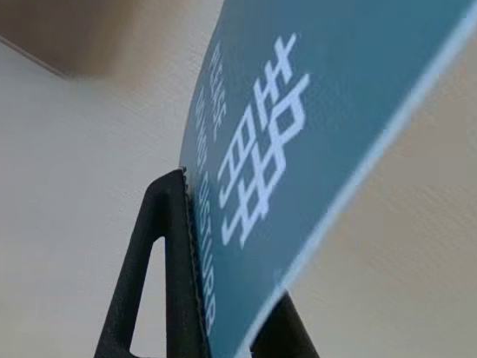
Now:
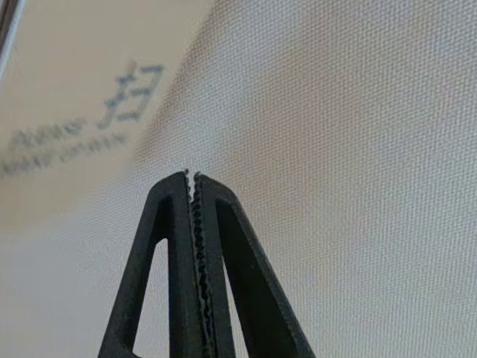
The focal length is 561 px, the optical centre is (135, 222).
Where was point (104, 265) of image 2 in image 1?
[68, 251]
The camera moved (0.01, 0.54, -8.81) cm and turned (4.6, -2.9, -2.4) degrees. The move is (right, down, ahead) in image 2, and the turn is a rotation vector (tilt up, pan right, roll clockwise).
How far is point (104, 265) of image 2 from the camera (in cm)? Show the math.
In image 1: (68, 251)
Lens distortion: small
With the camera's turn undone = (68, 251) rotated by (-4.6, 2.9, 2.4) degrees = (94, 294)
Shift in y = 294 - 265 = 29 px
Pixels from centre = 294 - 222 = 72 px
Depth = (focal length * move down - pixels from centre * move ahead) / shift = (561 * 0.54 - 72 * (-8.81)) / 29 = (302.94 - (-634.32)) / 29 = 937.26 / 29 = 32.3 cm
